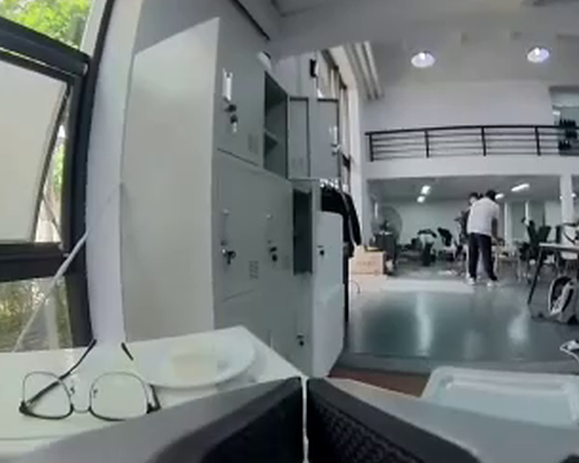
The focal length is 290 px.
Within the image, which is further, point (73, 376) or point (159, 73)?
point (159, 73)

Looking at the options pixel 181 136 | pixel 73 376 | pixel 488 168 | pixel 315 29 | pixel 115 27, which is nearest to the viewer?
pixel 73 376

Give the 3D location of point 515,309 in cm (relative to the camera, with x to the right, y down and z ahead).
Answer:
(245.3, 84.2, 256.6)

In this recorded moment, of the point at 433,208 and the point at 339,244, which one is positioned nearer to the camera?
the point at 339,244

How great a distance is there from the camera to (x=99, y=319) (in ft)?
3.316

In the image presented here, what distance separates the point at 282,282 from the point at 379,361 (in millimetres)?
1140

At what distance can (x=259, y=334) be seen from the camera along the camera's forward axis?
3.360ft

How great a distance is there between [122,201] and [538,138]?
6.134 m

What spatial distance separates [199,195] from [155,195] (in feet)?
0.612

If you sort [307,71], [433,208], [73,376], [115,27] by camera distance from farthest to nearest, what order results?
[433,208] > [307,71] > [115,27] > [73,376]

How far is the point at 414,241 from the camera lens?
17.281ft

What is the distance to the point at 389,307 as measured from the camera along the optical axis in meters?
3.095

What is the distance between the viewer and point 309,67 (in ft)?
9.985

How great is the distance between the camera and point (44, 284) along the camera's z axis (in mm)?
983

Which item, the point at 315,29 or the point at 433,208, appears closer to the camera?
the point at 315,29

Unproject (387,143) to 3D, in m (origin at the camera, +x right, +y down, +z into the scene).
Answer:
(1.835, -1.661, 5.121)

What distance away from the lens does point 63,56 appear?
0.914 meters

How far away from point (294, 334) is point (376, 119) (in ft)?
16.506

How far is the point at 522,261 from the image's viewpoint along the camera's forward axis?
4046 millimetres

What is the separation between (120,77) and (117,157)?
1.104 feet

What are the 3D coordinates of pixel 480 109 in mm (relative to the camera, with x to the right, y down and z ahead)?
(3495, -2273, 4466)

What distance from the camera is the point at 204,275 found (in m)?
0.796

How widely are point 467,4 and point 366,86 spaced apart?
3959 mm
